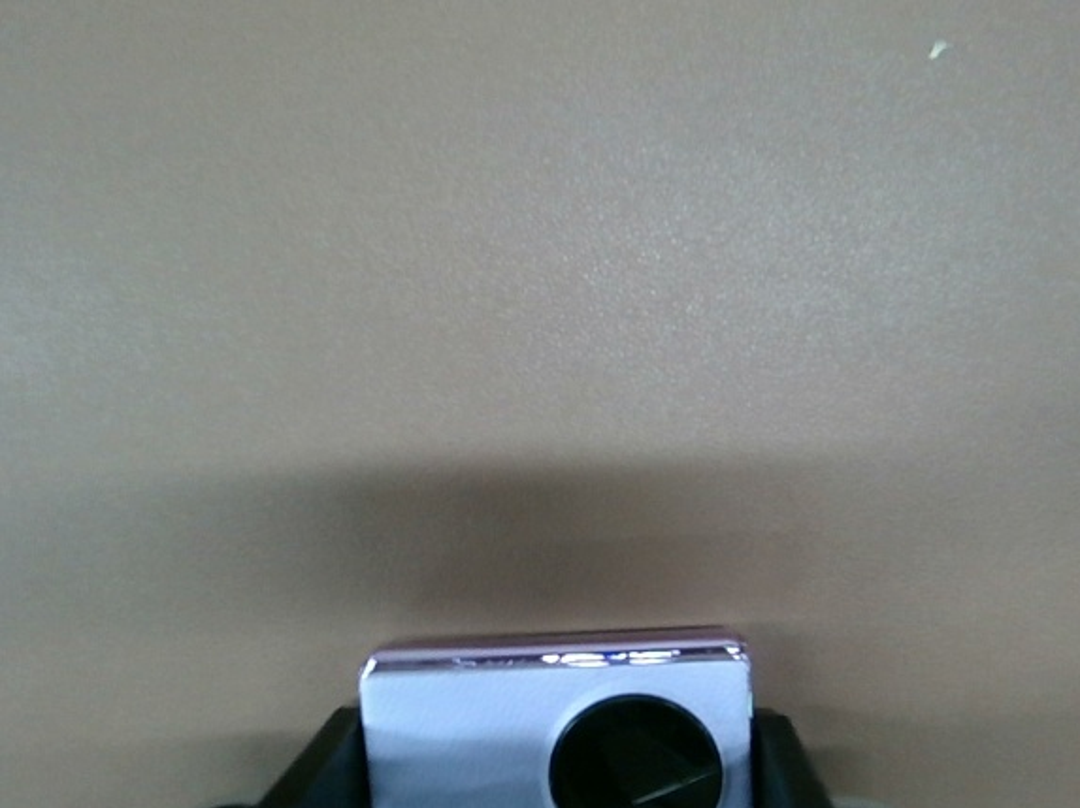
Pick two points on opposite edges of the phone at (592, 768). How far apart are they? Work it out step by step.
Physical size ≈ 7.1 cm
Endpoints: (370, 776), (751, 764)
Size in pixels = sqrt((751 - 370)^2 + (776 - 764)^2) = 381 px
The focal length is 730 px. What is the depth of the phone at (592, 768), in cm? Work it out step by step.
Depth = focal length * physical size / size in pixels = 730 * 7.1 / 381 = 13.6 cm
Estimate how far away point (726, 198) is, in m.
0.136
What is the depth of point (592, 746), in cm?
13.2
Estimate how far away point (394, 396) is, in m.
0.141
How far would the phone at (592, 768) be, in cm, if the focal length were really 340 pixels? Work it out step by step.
Depth = focal length * physical size / size in pixels = 340 * 7.1 / 381 = 6.3 cm
